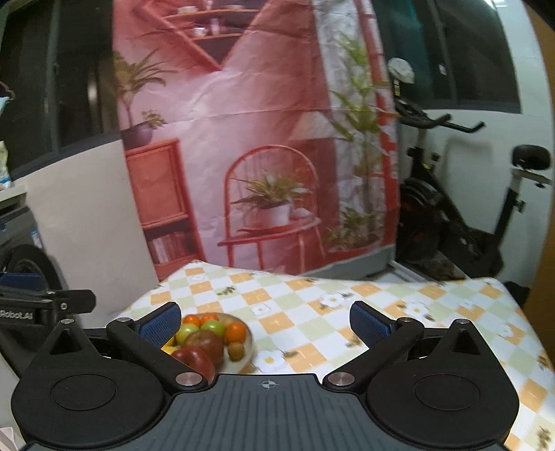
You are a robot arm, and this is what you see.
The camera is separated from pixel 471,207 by one hundred ten centimetres.
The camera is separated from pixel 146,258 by one hundred twenty-one centimetres.
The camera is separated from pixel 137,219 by one hundred fifteen centimetres.
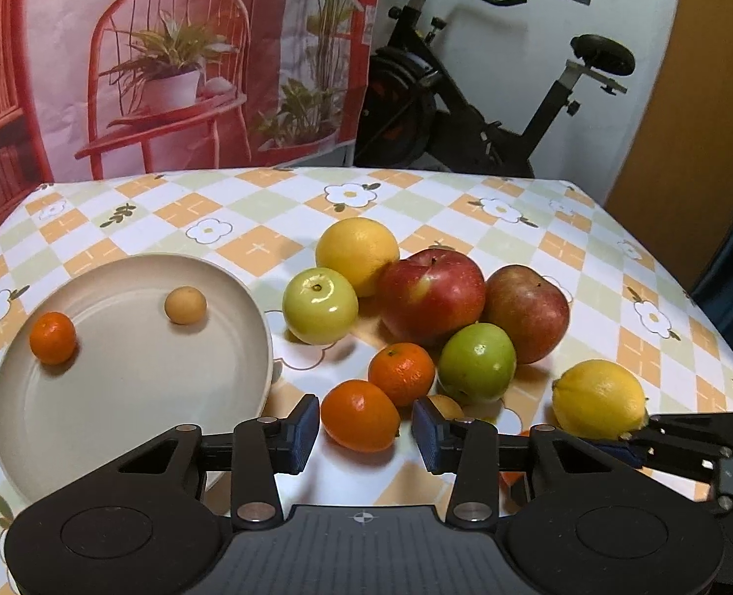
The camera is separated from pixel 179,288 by twenty-one centimetres.
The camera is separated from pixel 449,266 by twenty-two centimetres.
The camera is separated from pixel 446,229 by thirty-six centimetres.
